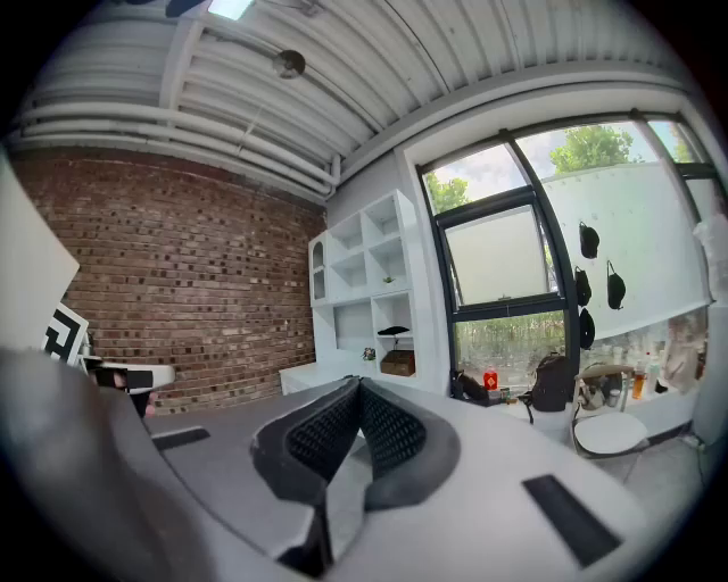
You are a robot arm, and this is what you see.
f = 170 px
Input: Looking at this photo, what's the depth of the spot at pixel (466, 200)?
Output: Depth: 124.5 cm.
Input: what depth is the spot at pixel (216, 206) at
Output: The depth is 104.8 cm.
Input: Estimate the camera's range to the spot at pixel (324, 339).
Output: 153.6 cm from the camera.
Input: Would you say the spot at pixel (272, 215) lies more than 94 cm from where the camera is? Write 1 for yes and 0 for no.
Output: 1
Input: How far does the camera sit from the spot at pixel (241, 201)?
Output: 122.1 cm, roughly.
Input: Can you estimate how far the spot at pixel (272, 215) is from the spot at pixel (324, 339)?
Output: roughly 128.3 cm
